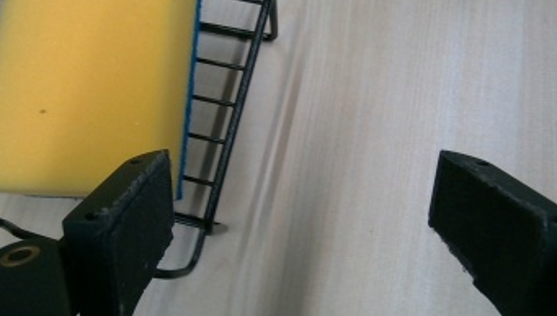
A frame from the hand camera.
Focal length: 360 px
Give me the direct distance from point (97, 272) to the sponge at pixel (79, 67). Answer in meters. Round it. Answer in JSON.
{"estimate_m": 0.08}
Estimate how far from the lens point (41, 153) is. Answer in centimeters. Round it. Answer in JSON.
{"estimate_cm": 12}
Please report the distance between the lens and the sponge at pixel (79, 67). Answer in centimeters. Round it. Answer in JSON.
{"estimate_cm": 12}
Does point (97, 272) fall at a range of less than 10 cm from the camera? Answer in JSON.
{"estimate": true}
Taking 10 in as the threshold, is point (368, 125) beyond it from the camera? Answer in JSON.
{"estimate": false}
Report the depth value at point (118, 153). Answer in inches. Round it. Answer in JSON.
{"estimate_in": 5}
